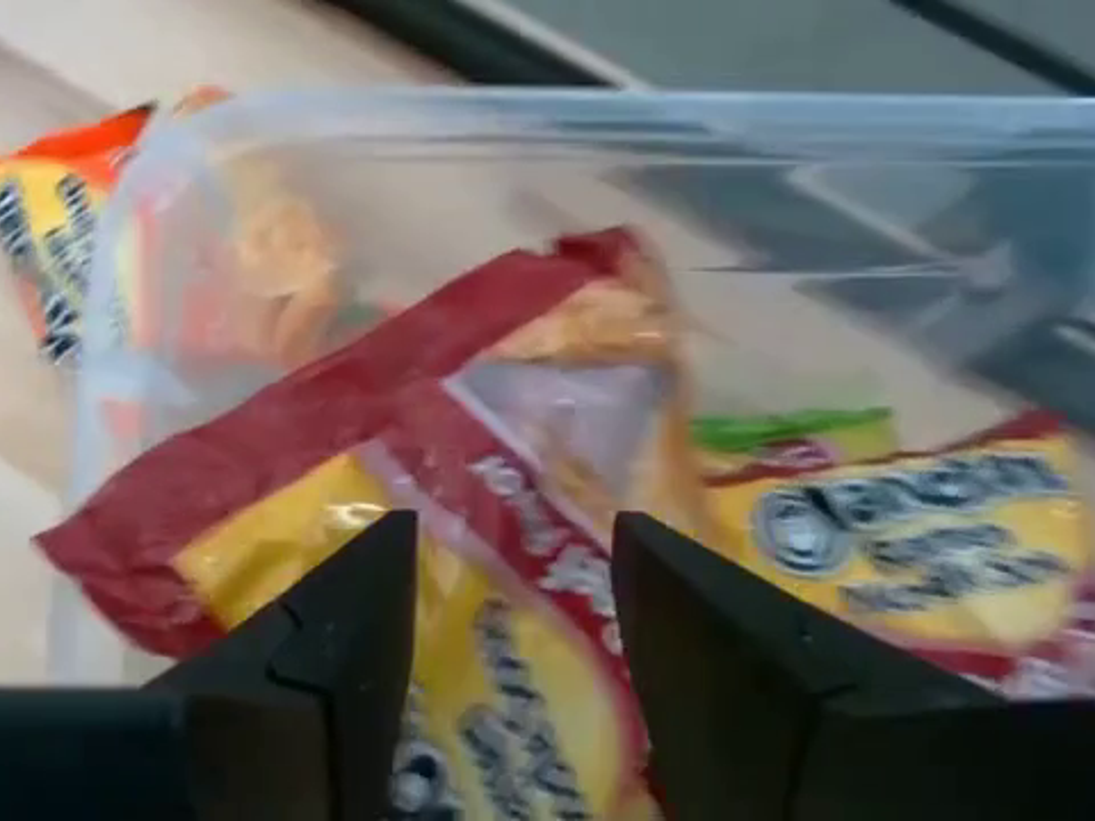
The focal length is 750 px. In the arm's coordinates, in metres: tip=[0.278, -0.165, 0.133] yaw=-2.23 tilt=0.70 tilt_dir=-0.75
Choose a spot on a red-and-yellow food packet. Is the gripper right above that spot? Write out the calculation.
Red-and-yellow food packet: at (400, 457)
Spot straight below the gripper: (507, 551)
Offset right in the picture ≈ -0.017 m
Offset up in the picture ≈ 0.014 m
Picture right, in the arm's axes = (cos(yaw), sin(yaw)) = (cos(-2.23), sin(-2.23)) = (-0.612, -0.790)
Picture up, in the arm's axes = (-sin(yaw), cos(yaw)) = (0.790, -0.612)
Move = offset right × picture right + offset up × picture up = -0.017 × (-0.612, -0.790) + 0.014 × (0.790, -0.612) = (0.021, 0.005) m
New position = tip + move = (0.278, -0.165) + (0.021, 0.005) = (0.299, -0.160) m
Length of the move = √(0.021² + 0.005²) = 0.022 m
Lined up (within 0.02 m)? 0.022 ≥ 0.02, so no
